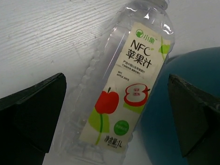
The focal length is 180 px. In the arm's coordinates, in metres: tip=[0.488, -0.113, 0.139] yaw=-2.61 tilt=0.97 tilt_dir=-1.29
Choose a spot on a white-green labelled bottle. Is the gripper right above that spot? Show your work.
White-green labelled bottle: at (134, 84)
Where the gripper would land: (102, 75)
Offset right in the image ~ 0.030 m
Offset up in the image ~ -0.010 m
Image right, in the arm's axes = (cos(yaw), sin(yaw)) = (cos(-2.61), sin(-2.61)) = (-0.862, -0.507)
Image up, in the arm's axes = (-sin(yaw), cos(yaw)) = (0.507, -0.862)
Move = offset right * image right + offset up * image up = 0.030 * (-0.862, -0.507) + (-0.010) * (0.507, -0.862) = (-0.031, -0.007) m
Goal = tip + move = (0.488, -0.113) + (-0.031, -0.007) = (0.457, -0.120) m
Distance to move = sqrt((-0.031)**2 + (-0.007)**2) = 0.032 m
Lined up (within 0.02 m)? 0.032 >= 0.02, so no
